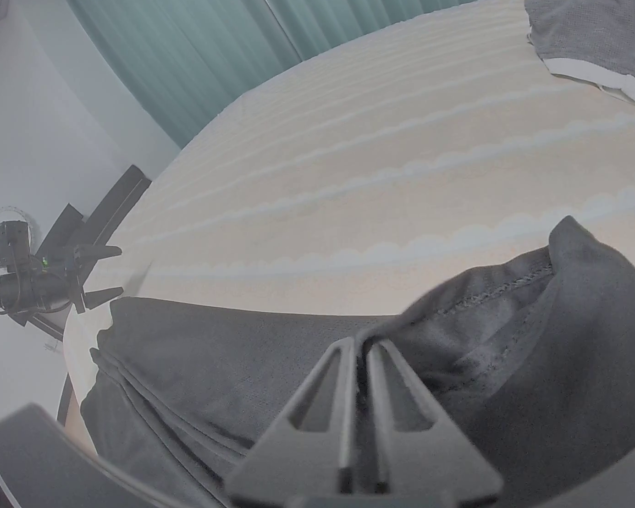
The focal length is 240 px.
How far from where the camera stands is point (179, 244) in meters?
0.34

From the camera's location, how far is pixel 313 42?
1.09 meters

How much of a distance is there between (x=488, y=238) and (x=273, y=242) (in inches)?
6.88

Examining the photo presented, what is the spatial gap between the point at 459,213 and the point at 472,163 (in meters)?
0.05

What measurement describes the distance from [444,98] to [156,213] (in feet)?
2.15

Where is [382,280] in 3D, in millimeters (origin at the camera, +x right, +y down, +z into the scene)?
(39, 17, 142)

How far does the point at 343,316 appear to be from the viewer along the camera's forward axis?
0.13 m

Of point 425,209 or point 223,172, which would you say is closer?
point 425,209

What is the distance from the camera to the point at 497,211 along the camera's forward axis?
0.12 m

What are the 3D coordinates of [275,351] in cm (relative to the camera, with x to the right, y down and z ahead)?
(-2.5, 5.7, 13.8)

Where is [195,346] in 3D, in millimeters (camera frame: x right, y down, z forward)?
(-96, 74, 176)

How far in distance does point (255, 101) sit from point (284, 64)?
2.685 feet

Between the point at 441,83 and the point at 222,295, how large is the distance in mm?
352

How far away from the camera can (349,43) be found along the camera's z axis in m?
0.73

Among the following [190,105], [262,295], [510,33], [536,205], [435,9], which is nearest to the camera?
[536,205]

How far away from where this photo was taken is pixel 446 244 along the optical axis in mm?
131

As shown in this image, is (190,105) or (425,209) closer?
(425,209)

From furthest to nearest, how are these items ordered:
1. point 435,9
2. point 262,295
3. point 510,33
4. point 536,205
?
1. point 435,9
2. point 510,33
3. point 262,295
4. point 536,205

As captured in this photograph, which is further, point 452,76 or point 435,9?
point 435,9

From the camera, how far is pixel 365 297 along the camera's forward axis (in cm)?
14.2

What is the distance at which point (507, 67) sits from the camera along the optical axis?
180 mm

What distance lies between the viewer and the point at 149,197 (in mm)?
740

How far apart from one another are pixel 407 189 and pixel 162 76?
2.32m
